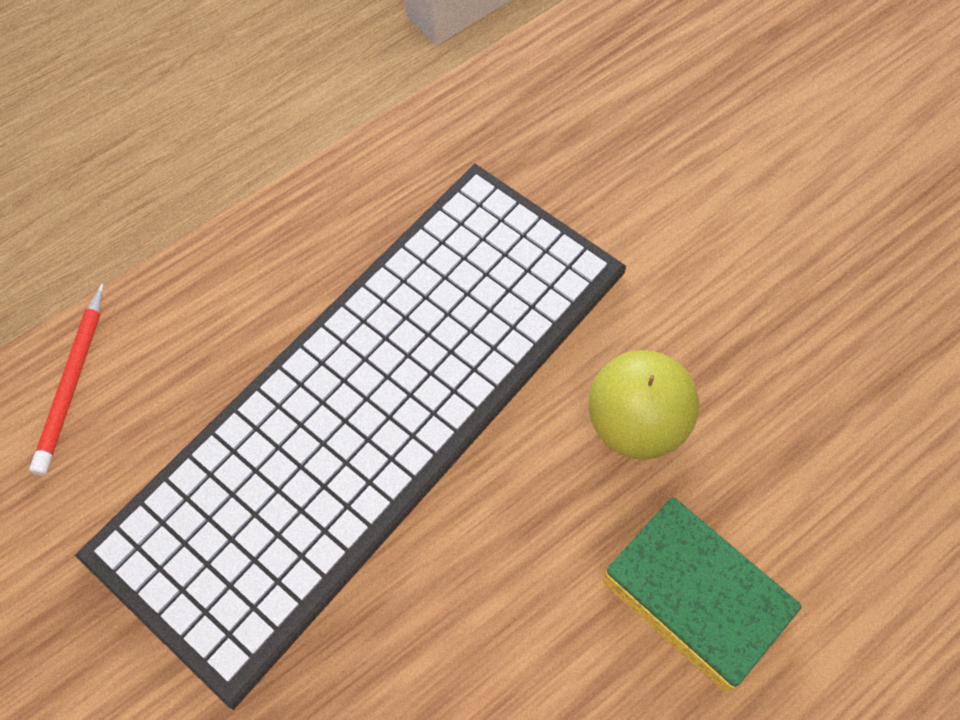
**Question:** How far is the pen at pixel <66, 387> from where the picture was taken? No need to be exact.
**Answer:** About 62 cm from the camera.

**Question:** Which of point <763, 366> and the sponge at pixel <701, 594> is at the front, depth-wise?
**Answer:** The nearer one is the sponge at pixel <701, 594>.

**Question:** How far are point <169, 165> and the pen at pixel <66, 387> from each other? No need to be exact.
**Answer:** About 117 cm.

**Question:** Point <621, 294> vs point <764, 605>, which is nearer the lens?
**Answer:** Point <764, 605> is nearer the lens.

